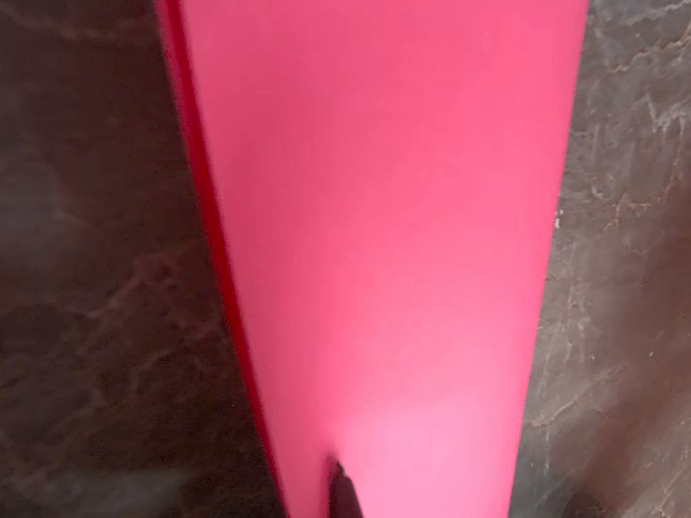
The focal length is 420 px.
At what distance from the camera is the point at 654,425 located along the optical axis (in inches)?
8.58

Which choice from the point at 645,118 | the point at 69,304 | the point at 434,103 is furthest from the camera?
the point at 645,118

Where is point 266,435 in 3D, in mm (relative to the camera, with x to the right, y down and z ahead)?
(-15, 32, 81)

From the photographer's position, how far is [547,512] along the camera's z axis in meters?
0.173

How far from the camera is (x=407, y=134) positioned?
0.079 meters

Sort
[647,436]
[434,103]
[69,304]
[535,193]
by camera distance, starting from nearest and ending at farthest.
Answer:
[69,304]
[434,103]
[535,193]
[647,436]

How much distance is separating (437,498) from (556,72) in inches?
4.25

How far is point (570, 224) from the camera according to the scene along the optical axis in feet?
0.409

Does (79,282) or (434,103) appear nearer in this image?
(79,282)

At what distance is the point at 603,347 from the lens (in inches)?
6.31

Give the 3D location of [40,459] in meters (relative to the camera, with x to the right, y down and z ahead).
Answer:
(-0.047, 0.029, 0.062)

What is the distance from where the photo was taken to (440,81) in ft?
0.264

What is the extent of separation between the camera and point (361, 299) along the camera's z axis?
8.3 cm

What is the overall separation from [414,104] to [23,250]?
6.6 centimetres

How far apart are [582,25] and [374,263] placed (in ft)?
0.250

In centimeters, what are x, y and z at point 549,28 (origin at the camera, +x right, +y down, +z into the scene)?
(4.5, -4.7, 9.4)

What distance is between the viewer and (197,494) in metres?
0.079

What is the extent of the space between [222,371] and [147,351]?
0.014m

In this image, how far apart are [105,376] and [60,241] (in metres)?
0.021

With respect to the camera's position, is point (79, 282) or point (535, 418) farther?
point (535, 418)

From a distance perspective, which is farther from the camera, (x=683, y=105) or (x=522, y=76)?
(x=683, y=105)

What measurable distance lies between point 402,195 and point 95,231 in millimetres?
53

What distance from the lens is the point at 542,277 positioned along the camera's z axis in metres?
0.121
